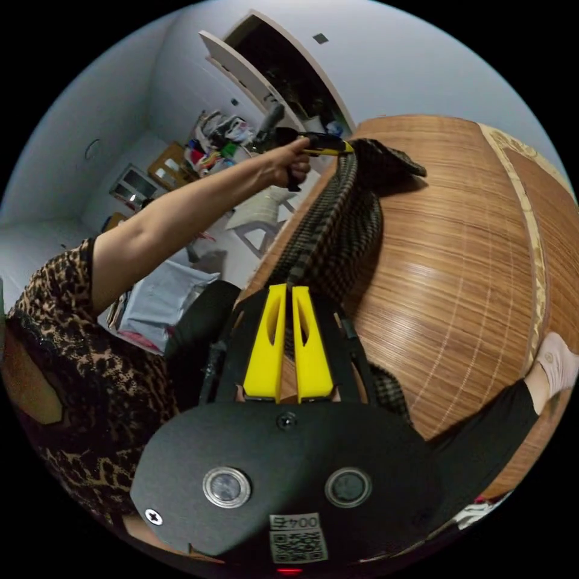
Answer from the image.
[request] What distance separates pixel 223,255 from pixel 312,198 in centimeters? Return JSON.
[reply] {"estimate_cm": 210.0}
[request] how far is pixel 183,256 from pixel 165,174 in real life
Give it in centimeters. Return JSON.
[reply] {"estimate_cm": 385.7}
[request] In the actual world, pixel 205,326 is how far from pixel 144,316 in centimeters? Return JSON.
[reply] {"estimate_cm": 93.5}
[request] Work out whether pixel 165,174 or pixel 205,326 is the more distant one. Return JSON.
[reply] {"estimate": "pixel 165,174"}
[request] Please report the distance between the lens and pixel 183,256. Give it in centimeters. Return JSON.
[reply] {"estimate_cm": 122.7}
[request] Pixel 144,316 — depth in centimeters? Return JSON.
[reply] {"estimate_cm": 101.3}
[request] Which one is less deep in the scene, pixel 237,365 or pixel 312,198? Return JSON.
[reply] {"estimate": "pixel 237,365"}
